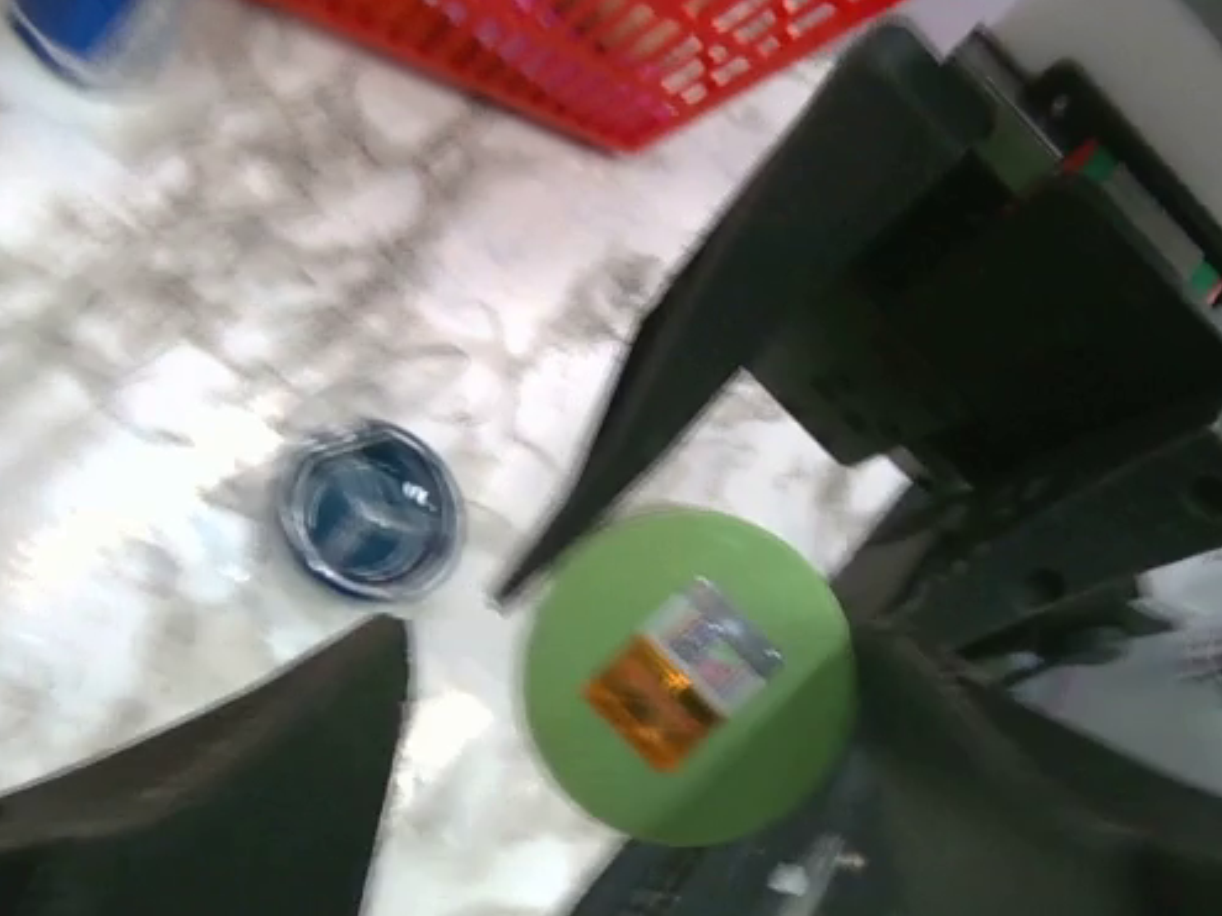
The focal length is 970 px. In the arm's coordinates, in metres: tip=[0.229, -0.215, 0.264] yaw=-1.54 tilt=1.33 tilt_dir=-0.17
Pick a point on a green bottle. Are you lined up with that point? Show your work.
Green bottle: pixel (687, 680)
Going straight down, the gripper lands at: (634, 634)
Gap right in the picture ≈ 0.003 m
Gap up in the picture ≈ -0.008 m
Picture right, in the arm's axes = (cos(yaw), sin(yaw)) = (cos(-1.54), sin(-1.54)) = (0.031, -1.000)
Picture up, in the arm's axes = (-sin(yaw), cos(yaw)) = (1.000, 0.031)
Move = gap right · picture right + gap up · picture up = 0.003 · (0.031, -1.000) + (-0.008) · (1.000, 0.031) = (-0.008, -0.003) m
Target = tip + move = (0.229, -0.215) + (-0.008, -0.003) = (0.221, -0.218) m
Distance to move = √((-0.008)² + (-0.003)²) = 0.009 m
Lined up (within 0.02 m)? 0.009 < 0.02, so yes
